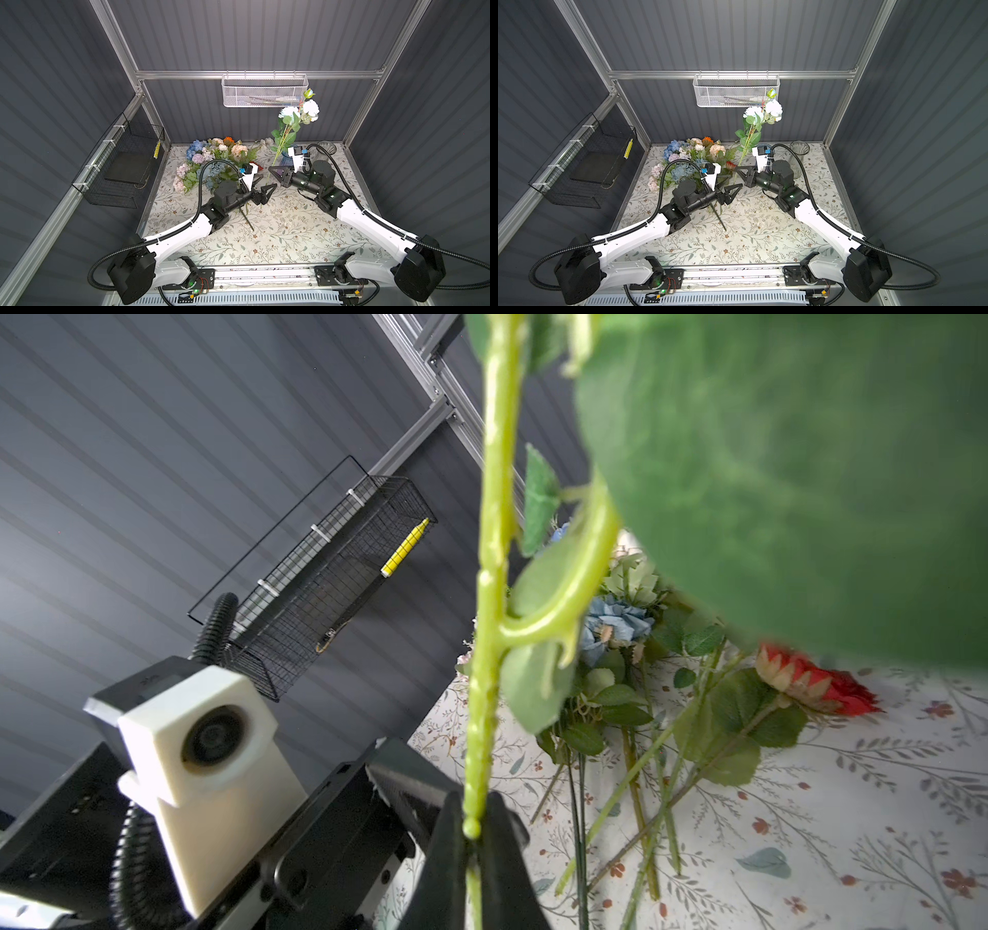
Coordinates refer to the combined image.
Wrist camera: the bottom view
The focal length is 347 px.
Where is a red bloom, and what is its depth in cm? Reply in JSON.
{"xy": [818, 682], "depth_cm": 27.5}
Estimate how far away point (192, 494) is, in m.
0.546
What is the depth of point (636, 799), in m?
0.349
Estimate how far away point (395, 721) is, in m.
0.755
